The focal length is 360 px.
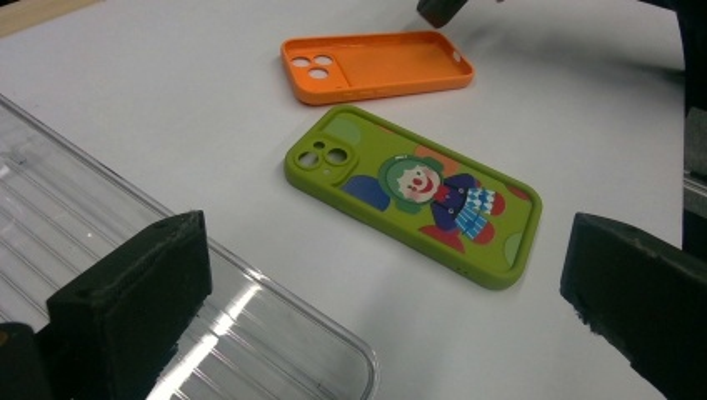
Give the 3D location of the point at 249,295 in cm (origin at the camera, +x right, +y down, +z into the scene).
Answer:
(-5.2, 4.7, 17.9)

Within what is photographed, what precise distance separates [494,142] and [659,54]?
0.270m

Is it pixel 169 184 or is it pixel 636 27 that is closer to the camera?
pixel 169 184

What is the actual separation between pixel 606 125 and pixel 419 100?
0.516 ft

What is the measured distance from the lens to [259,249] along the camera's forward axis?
19.5cm

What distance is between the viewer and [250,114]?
10.24 inches

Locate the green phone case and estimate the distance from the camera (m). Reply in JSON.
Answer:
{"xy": [414, 194], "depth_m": 0.214}

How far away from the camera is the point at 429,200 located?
0.213 metres

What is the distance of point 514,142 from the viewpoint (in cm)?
27.1

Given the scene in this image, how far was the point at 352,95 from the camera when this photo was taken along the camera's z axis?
27.3 cm

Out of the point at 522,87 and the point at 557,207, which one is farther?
the point at 522,87

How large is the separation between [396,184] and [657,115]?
267mm

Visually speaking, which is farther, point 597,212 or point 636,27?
point 636,27

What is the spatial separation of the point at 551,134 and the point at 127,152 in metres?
0.303

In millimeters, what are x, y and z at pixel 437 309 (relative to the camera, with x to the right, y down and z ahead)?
(43, 56, 185)

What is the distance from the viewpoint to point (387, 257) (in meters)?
0.200

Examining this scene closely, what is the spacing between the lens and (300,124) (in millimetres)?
258

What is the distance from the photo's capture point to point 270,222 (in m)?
0.206
